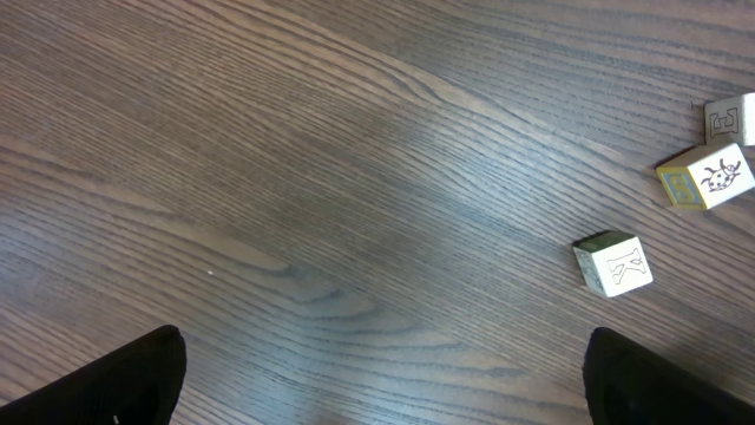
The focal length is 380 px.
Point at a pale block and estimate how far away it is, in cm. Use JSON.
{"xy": [729, 112], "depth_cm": 23.1}
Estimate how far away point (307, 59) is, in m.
0.264
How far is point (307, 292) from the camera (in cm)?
27.7
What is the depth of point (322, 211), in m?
0.272
